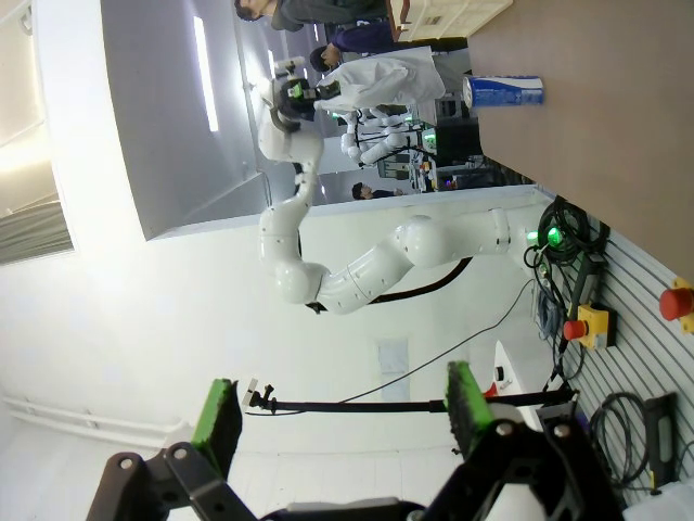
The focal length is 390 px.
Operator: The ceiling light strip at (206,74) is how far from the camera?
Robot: Its depth is about 2.72 m.
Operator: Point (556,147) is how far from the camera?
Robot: Its depth is about 0.55 m.
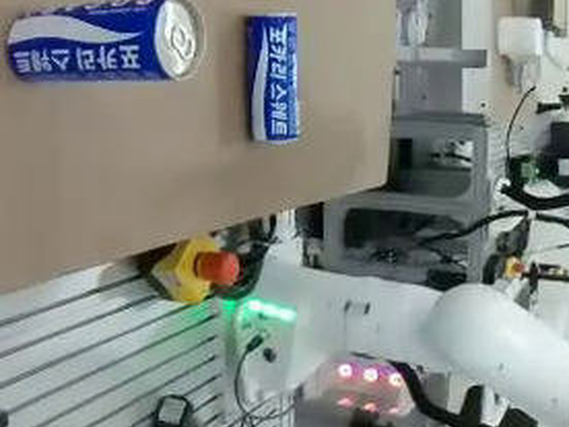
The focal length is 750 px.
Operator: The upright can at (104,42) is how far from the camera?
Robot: Its depth is about 0.44 m.
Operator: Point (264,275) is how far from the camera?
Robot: Its depth is about 1.06 m.
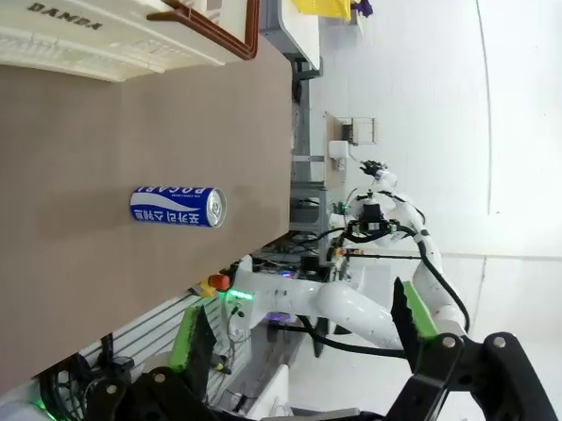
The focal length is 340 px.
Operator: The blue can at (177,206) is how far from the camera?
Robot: Its depth is about 0.43 m.
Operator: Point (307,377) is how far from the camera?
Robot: Its depth is about 3.94 m.
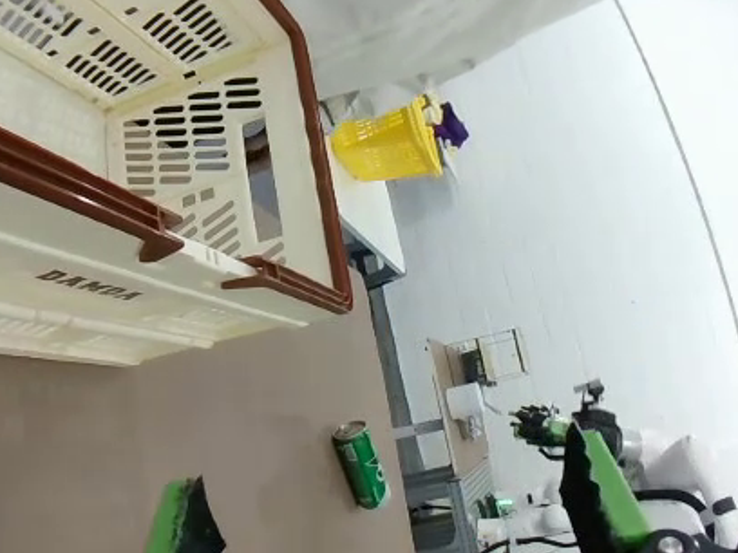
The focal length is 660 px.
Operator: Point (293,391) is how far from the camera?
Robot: Its depth is about 0.84 m.
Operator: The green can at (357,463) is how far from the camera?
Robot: Its depth is about 0.93 m.
